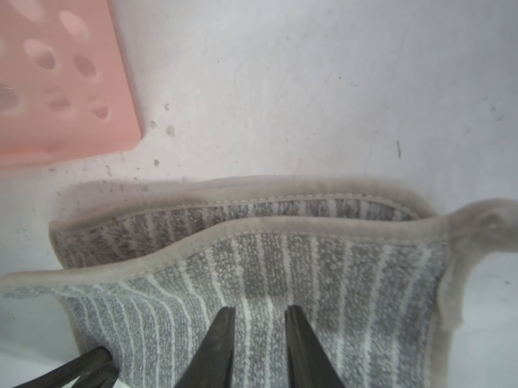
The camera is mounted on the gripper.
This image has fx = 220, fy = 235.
Along the direction of approach, how far does the dishcloth seen at column 328, row 268 lie ahead of the tips? Round it.
=> Roughly 1 cm.
Tell me whether the dishcloth seen at column 328, row 268 is left or right of the end effector.
=> Right.
